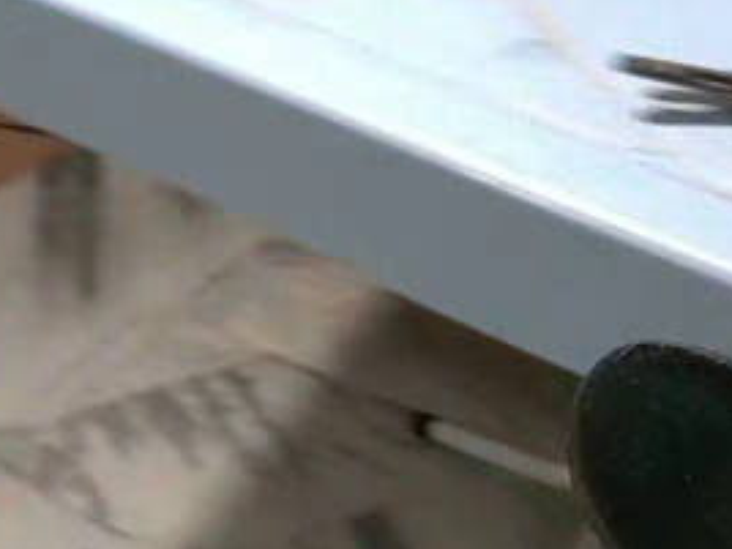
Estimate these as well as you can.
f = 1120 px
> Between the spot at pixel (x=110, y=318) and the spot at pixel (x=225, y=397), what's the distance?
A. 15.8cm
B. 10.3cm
A
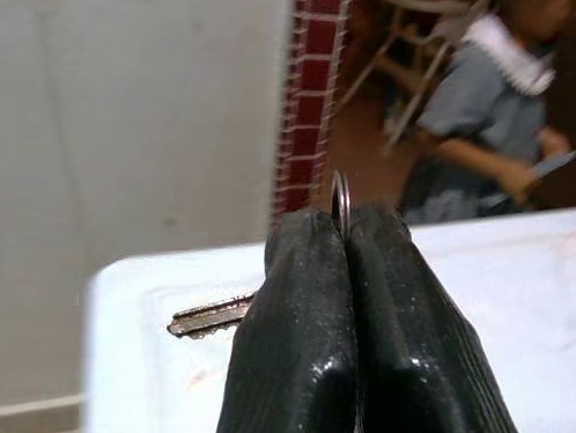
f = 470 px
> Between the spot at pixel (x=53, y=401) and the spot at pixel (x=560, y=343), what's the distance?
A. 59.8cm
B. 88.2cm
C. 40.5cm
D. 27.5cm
B
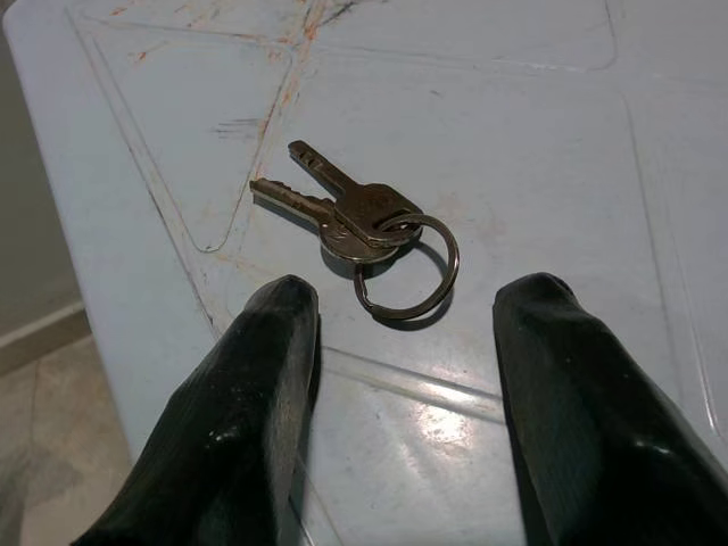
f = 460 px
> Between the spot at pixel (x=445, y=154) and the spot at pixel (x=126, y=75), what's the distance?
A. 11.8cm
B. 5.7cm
A
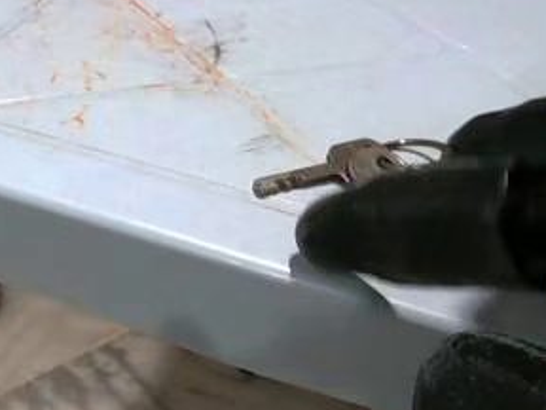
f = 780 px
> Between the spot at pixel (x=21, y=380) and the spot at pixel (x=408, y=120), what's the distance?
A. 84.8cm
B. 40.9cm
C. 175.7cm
A
